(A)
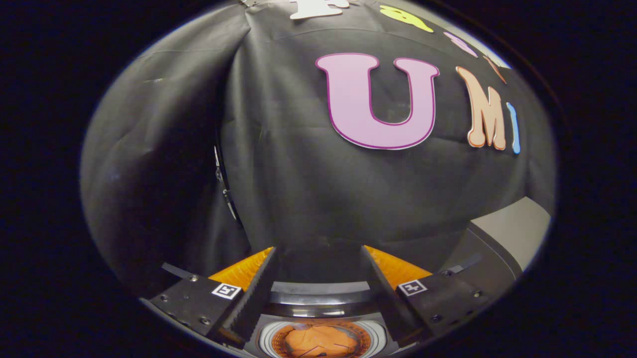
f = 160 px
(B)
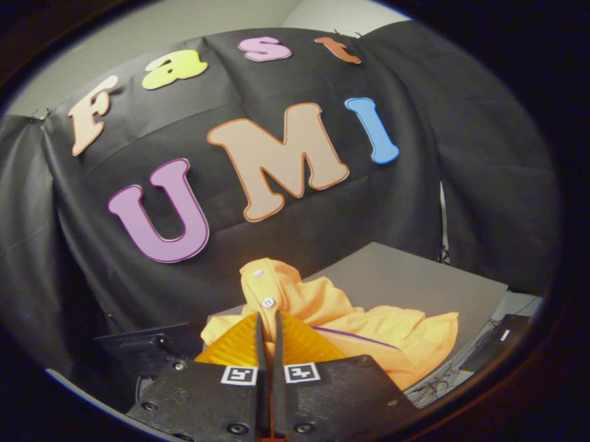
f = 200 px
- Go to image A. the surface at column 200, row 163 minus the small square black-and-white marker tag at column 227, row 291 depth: 20.8 cm
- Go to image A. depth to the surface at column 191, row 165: 24.3 cm
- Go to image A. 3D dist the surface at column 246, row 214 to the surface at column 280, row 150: 19.1 cm
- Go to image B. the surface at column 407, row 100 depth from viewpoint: 63.2 cm
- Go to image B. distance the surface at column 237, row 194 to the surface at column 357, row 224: 38.3 cm
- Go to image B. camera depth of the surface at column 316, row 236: 58.9 cm
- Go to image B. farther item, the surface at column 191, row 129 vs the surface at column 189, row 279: the surface at column 189, row 279
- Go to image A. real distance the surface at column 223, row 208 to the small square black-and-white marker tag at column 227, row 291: 33.2 cm
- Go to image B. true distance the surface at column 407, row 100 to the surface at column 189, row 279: 117.2 cm
